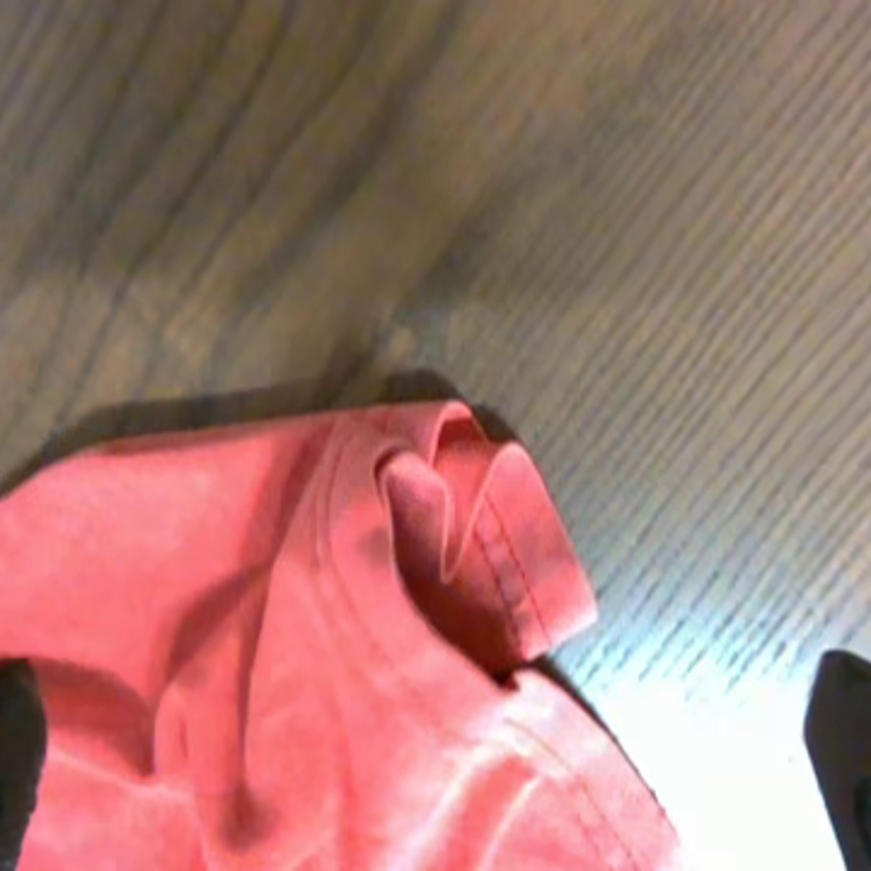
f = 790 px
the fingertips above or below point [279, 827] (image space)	above
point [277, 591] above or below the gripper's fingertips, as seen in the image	above
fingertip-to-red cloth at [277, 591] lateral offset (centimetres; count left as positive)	3
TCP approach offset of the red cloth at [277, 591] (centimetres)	7
